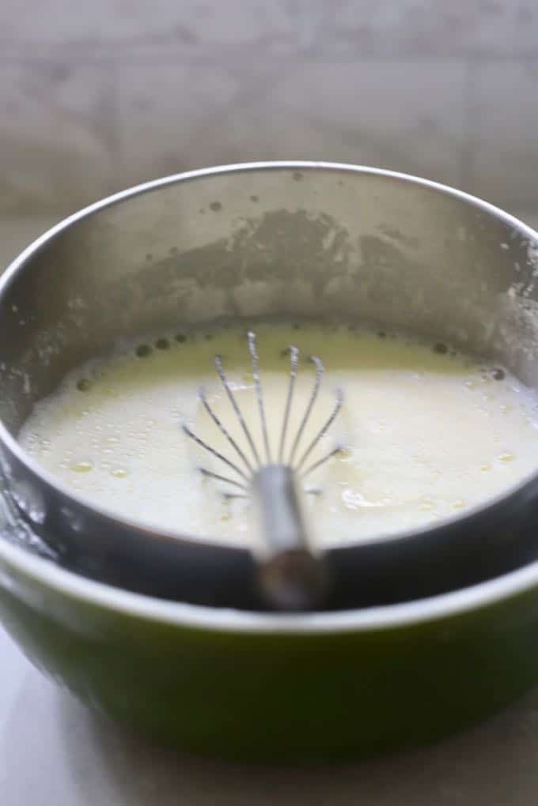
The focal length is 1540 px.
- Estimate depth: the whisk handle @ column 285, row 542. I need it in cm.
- 57.8 centimetres
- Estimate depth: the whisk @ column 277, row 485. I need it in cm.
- 62.7 centimetres
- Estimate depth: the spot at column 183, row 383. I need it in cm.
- 93.9 centimetres
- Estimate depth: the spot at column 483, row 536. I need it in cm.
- 63.1 centimetres
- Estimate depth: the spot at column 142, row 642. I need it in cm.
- 59.8 centimetres
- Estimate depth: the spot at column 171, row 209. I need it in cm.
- 91.8 centimetres
